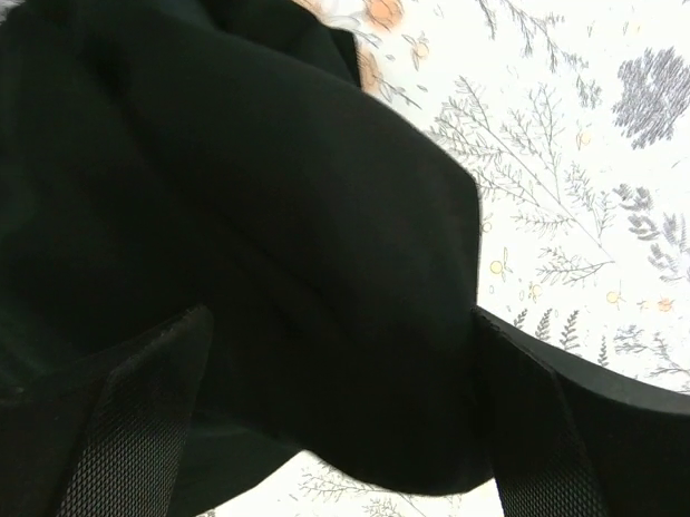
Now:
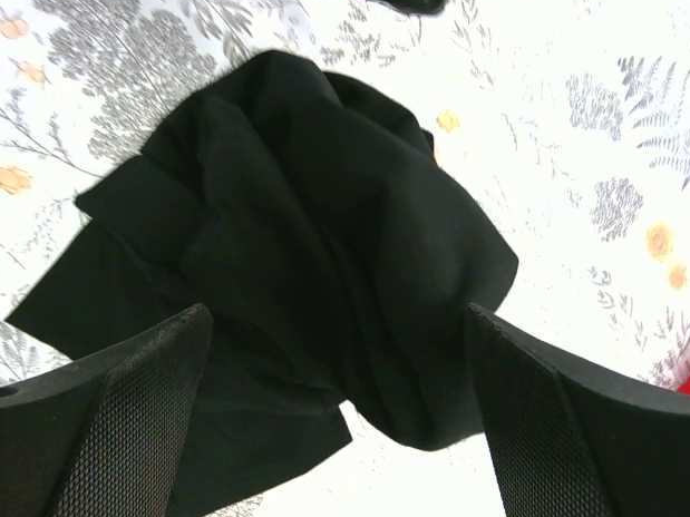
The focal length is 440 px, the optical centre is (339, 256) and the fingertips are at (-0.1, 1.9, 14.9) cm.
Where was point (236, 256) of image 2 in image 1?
[70, 255]
